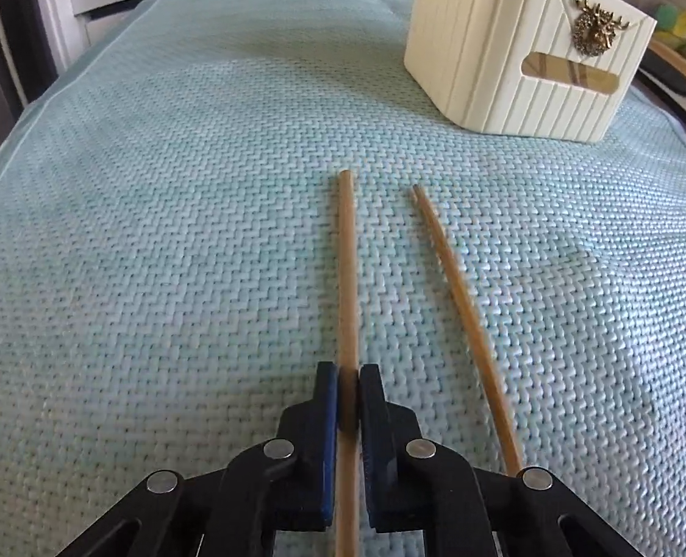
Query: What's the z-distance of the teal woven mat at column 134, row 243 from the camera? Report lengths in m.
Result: 0.157 m
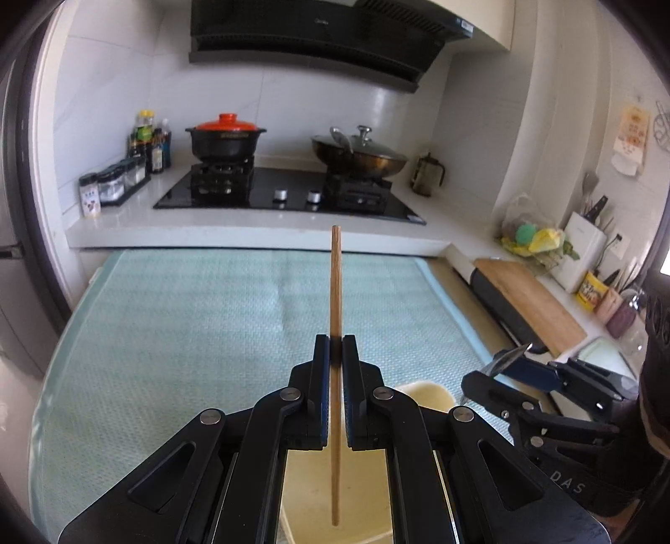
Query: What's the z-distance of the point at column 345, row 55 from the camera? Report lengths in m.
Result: 0.668 m
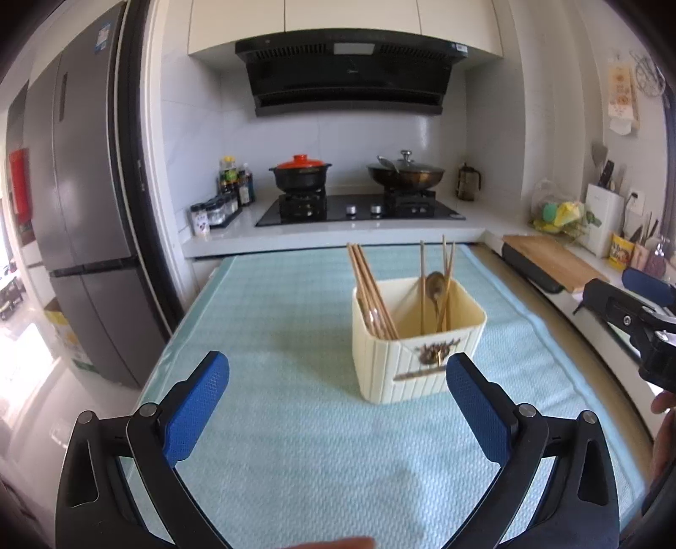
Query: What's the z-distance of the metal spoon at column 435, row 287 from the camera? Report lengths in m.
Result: 0.376 m
